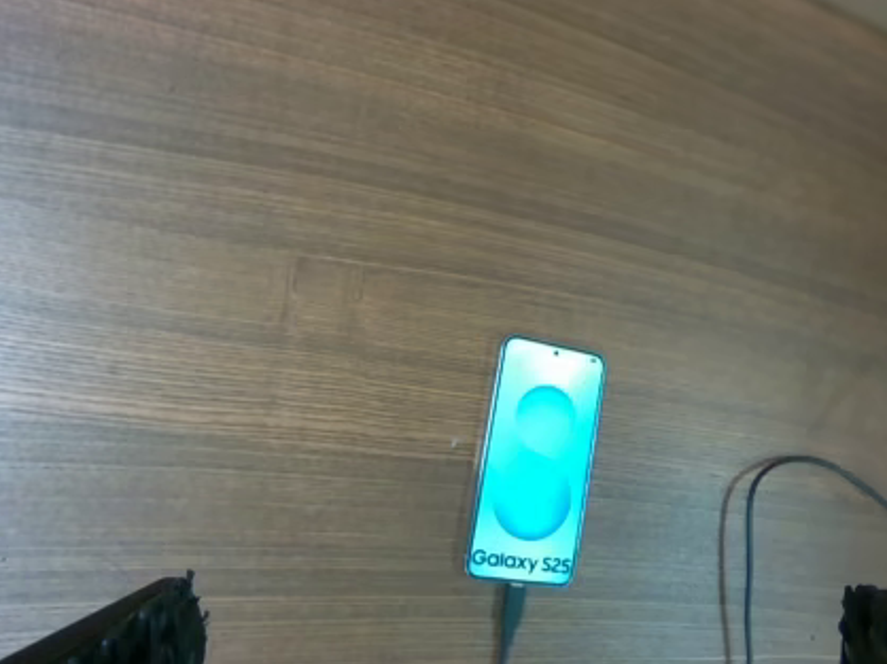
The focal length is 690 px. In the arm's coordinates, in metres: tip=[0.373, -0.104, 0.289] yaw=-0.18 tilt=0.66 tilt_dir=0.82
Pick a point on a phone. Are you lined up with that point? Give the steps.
Phone: at (550, 376)
Going straight down, the gripper lands at: (317, 479)
Offset right in the image ≈ 0.134 m
Offset up in the image ≈ 0.061 m
Image right, in the arm's axes = (cos(yaw), sin(yaw)) = (cos(-0.18), sin(-0.18)) = (0.984, -0.179)
Image up, in the arm's axes = (-sin(yaw), cos(yaw)) = (0.179, 0.984)
Move = offset right * image right + offset up * image up = 0.134 * (0.984, -0.179) + 0.061 * (0.179, 0.984) = (0.143, 0.036) m
New position = tip + move = (0.373, -0.104) + (0.143, 0.036) = (0.516, -0.068) m
Distance to move = sqrt(0.143^2 + 0.036^2) = 0.147 m
Lined up (within 0.02 m)? 0.147 >= 0.02, so no
